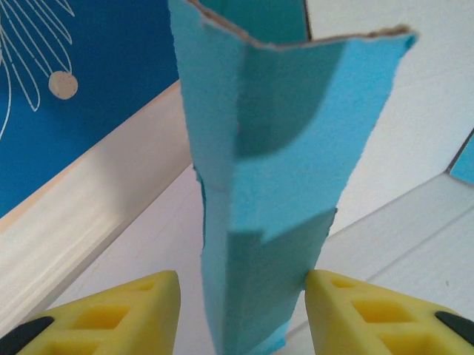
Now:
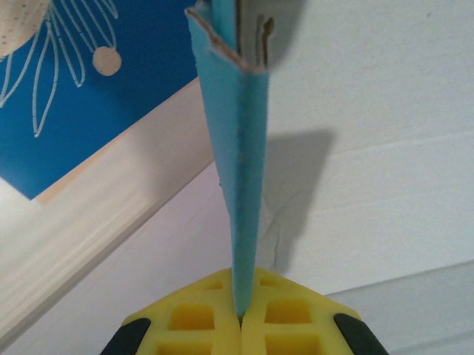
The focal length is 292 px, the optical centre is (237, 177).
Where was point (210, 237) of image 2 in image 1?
[177, 251]
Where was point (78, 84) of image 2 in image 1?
[34, 108]
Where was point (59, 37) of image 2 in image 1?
[12, 63]
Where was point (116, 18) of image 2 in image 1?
[71, 43]
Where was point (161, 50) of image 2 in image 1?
[118, 73]
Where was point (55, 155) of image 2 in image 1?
[11, 181]
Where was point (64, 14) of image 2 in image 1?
[16, 40]
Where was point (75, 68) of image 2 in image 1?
[29, 93]
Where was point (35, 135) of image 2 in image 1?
out of view
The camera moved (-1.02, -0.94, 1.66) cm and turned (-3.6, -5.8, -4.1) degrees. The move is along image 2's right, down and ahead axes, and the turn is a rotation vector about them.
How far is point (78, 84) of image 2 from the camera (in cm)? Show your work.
In image 1: (34, 108)
Lens distortion: small
With the camera's turn undone = (34, 108) rotated by (3.6, 5.8, 4.1) degrees = (78, 80)
Shift in y = 80 - 84 = -4 px, too small to triangulate
Estimated depth ≈ 36.8 cm
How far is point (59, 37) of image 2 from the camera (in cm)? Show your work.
In image 1: (12, 63)
Lens distortion: small
With the camera's turn undone = (12, 63) rotated by (3.6, 5.8, 4.1) degrees = (59, 36)
Shift in y = 36 - 37 = -1 px, too small to triangulate
Estimated depth ≈ 33.9 cm
